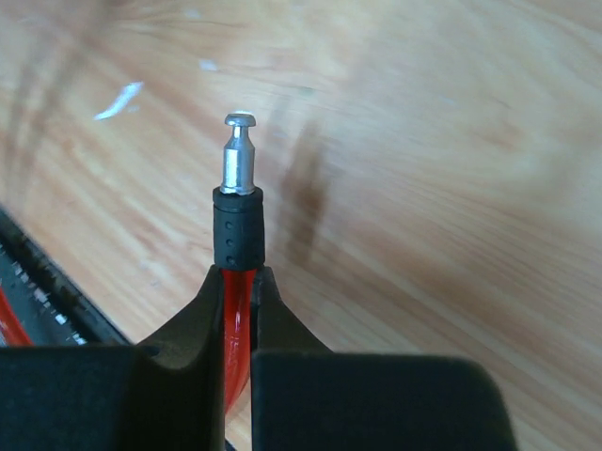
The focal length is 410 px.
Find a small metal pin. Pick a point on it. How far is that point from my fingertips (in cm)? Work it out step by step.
Where the fingertips would meet: pixel (245, 276), depth: about 14.9 cm
Small metal pin: pixel (239, 149), depth: about 12.0 cm
Forward = object depth - fingertip depth = 12.0 - 14.9 = -2.9 cm
Right of the fingertips: about -0.1 cm
Down from the fingertips: about -4.1 cm
Total distance = sqrt(forward^2 + right^2 + down^2) = sqrt((-2.9)^2 + (-0.1)^2 + (-4.1)^2) = 5.0 cm
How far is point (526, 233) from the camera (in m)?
0.112
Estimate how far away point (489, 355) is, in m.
0.123
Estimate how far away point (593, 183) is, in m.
0.102
